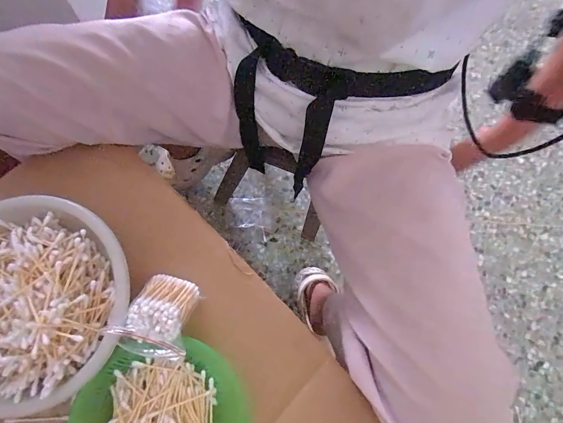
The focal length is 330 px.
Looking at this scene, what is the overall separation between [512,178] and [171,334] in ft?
3.275

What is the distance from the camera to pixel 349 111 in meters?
0.405

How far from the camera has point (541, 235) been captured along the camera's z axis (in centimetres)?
94.8

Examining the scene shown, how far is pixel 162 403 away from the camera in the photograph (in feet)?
1.042

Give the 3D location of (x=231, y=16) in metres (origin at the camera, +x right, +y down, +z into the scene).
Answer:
(-0.064, -0.244, 0.409)

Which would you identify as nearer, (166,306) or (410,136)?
(166,306)

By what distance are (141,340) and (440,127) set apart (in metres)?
0.418

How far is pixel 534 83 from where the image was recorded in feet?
1.490

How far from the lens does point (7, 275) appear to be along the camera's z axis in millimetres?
294

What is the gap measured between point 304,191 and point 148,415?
2.162ft

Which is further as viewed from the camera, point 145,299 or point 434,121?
point 434,121

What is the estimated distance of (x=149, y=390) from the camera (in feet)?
1.051

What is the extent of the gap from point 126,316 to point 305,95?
0.302 m

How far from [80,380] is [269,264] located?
581 mm

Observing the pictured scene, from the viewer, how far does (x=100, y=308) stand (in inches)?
12.43

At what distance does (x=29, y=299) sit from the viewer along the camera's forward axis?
10.98 inches

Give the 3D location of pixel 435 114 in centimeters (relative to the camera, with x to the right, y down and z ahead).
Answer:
(18.7, -11.9, 42.9)

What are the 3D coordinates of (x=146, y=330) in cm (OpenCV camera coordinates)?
(-12.7, 11.1, 29.8)

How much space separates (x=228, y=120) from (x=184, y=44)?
4.38 inches

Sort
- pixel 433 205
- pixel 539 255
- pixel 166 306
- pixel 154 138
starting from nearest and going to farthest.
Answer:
pixel 166 306 → pixel 433 205 → pixel 154 138 → pixel 539 255

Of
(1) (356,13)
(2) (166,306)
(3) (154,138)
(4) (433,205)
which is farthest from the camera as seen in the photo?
(3) (154,138)

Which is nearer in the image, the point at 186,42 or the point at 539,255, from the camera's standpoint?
the point at 186,42

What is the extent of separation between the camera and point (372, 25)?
27.0cm
